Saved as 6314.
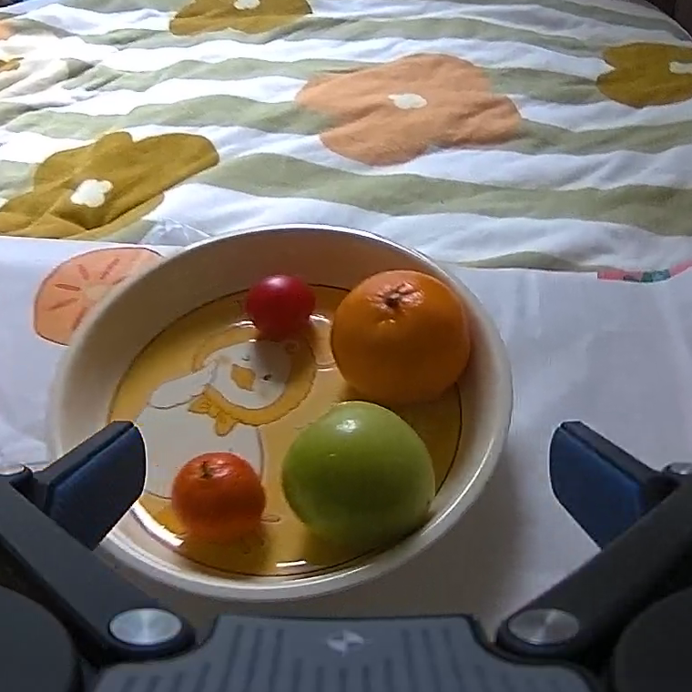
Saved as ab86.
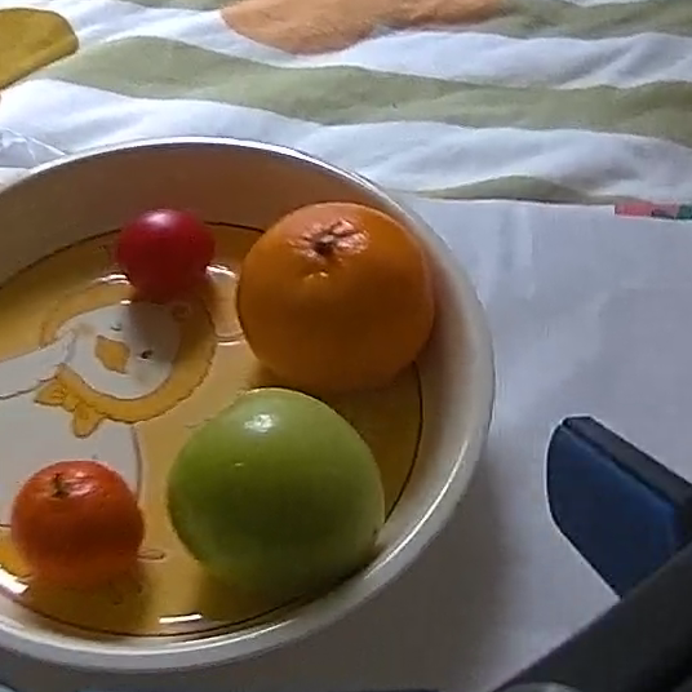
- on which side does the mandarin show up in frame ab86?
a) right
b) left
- b
